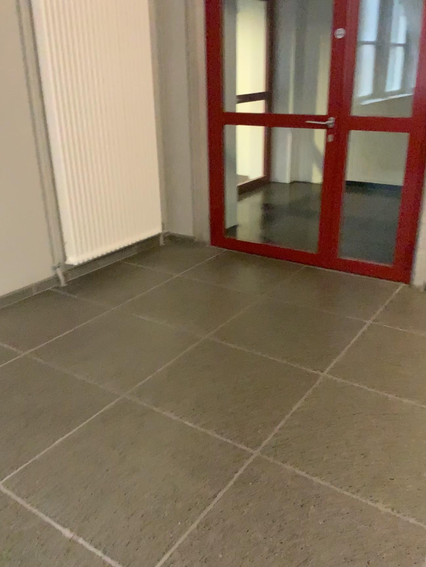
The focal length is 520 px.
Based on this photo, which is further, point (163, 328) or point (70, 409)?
point (163, 328)

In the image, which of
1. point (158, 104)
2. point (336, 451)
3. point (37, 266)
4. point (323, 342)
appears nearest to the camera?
point (336, 451)

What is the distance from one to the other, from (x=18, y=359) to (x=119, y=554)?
1419 mm

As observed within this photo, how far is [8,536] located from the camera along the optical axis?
1.75 meters

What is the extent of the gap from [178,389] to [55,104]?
2010mm

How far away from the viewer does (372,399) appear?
94.9 inches

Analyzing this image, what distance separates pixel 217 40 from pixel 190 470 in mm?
3155

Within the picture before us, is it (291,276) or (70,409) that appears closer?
(70,409)

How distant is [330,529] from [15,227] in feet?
8.61

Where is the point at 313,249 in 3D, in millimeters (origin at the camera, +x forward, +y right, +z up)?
(4186, 805, 273)

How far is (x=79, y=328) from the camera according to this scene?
313 cm

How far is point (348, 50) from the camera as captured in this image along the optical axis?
3.43 m

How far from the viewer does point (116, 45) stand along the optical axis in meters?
3.60

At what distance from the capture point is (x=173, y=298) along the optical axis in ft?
11.5

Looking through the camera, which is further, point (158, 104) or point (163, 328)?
point (158, 104)

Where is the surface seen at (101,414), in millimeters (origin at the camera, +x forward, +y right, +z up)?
(2349, -495, -583)

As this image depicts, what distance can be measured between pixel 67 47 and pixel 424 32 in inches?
86.1

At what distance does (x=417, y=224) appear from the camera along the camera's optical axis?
3.46 metres

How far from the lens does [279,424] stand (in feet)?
7.43

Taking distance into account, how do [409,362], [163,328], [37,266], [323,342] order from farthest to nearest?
[37,266] → [163,328] → [323,342] → [409,362]

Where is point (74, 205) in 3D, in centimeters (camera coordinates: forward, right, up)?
(365, -96, 55)

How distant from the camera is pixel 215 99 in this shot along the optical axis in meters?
4.03

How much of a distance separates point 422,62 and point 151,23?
194cm
